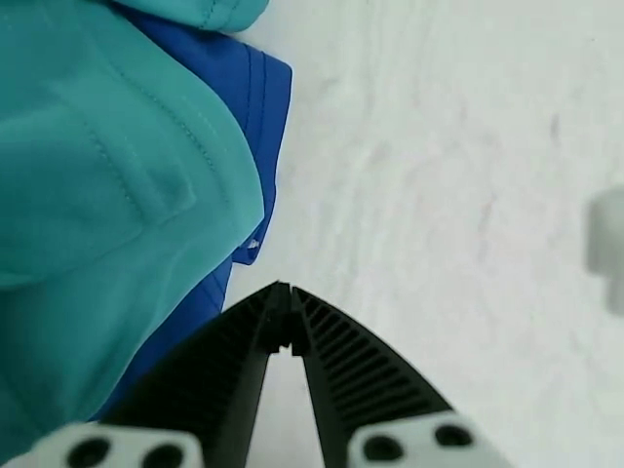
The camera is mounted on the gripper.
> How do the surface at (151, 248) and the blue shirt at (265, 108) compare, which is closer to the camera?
The nearer one is the surface at (151, 248).
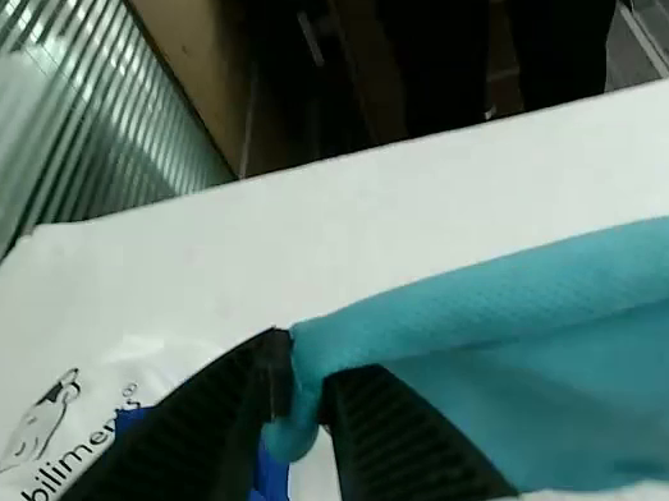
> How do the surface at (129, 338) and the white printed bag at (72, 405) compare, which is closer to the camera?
The nearer one is the white printed bag at (72, 405).
